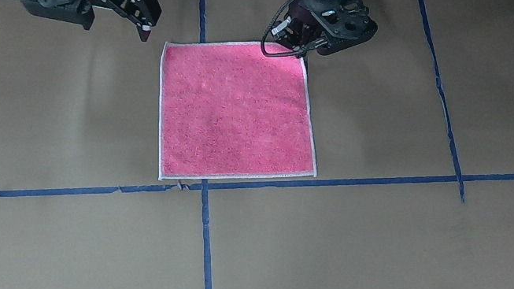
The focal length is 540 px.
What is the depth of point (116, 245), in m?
0.792
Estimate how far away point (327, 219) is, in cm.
81.9
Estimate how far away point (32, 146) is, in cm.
85.0
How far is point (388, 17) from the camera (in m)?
0.979
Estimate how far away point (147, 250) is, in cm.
79.0
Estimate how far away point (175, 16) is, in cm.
96.2
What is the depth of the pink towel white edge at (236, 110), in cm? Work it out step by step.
Opposite edges: (160, 110), (311, 110)
Actual span: about 24.6 cm
Span in pixels = 311 - 160 = 151 px
Depth = focal length * actual span / span in pixels = 540 * 24.6 / 151 = 88.0 cm
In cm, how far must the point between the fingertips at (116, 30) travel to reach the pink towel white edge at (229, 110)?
21.8
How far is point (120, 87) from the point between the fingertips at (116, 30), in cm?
11.9
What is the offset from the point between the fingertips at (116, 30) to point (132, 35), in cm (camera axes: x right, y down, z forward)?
-0.4, -1.4, 13.7
